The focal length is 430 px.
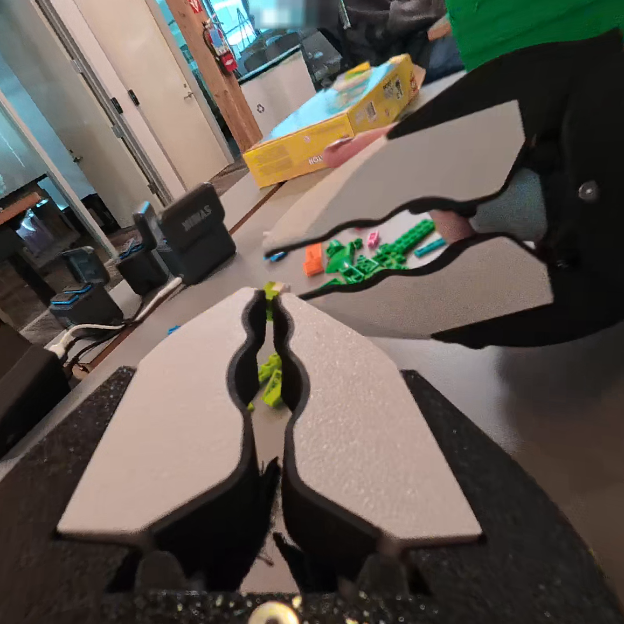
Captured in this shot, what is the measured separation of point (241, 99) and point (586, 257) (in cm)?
402.2

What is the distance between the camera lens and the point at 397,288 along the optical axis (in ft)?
0.501

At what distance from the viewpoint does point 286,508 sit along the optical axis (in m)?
0.076

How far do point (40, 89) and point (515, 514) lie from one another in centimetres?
552.7

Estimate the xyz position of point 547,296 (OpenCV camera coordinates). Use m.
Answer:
(0.076, -0.004, 0.154)

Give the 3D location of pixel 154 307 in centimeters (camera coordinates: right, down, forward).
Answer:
(-18.0, -0.3, 47.3)

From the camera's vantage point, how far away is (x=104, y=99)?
408.6 centimetres

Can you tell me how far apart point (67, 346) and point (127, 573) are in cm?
42.5

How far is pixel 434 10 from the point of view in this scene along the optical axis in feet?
6.089

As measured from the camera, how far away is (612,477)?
0.160m

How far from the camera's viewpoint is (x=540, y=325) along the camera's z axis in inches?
6.10

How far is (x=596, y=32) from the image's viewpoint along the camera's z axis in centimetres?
52.0

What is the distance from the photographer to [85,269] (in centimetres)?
49.6

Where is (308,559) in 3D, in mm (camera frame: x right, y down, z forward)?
(-3, 101, 172)

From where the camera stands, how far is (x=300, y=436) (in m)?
0.078
